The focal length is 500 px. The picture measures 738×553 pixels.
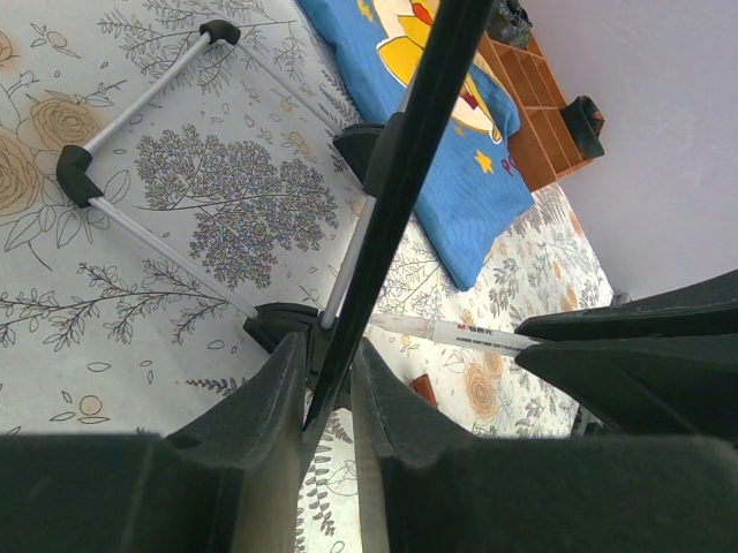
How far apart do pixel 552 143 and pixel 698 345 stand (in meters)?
0.494

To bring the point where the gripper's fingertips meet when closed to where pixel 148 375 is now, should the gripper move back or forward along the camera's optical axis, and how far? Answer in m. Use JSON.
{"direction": "forward", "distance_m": 0.038}

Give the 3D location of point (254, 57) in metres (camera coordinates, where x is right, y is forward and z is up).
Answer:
(-0.073, 0.309, 0.139)

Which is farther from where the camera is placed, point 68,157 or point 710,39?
point 710,39

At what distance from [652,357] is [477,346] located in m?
0.065

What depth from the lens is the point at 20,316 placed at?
16.0 cm

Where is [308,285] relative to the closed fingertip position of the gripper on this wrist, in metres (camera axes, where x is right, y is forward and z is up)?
(-0.022, 0.123, 0.015)

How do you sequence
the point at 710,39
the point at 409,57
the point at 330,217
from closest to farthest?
the point at 330,217, the point at 409,57, the point at 710,39

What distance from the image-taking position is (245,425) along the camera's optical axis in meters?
0.078

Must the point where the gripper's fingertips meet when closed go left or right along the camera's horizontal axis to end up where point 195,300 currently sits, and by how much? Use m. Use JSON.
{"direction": "left", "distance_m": 0.065}

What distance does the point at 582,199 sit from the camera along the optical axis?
2.691 feet

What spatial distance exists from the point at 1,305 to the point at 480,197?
1.236 feet

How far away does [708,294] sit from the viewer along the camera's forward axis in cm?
20.5

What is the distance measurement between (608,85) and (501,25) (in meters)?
0.271

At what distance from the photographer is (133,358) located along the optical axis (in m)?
0.184

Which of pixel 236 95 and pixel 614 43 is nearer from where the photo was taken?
pixel 236 95

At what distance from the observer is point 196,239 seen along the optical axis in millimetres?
226

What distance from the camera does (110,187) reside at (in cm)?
20.2

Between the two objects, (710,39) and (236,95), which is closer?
(236,95)

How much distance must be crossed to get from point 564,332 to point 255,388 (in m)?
0.160

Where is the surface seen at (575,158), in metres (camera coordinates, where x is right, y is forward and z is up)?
(0.279, 0.690, 0.160)

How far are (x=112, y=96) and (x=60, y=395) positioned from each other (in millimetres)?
137

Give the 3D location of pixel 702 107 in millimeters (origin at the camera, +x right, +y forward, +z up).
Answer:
(459, 712, 233)

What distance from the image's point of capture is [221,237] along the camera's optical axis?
23.8cm

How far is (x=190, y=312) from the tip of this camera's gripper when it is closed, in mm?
90

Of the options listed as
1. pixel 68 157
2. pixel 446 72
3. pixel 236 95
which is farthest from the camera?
pixel 236 95

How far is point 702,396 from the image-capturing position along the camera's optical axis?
199 mm
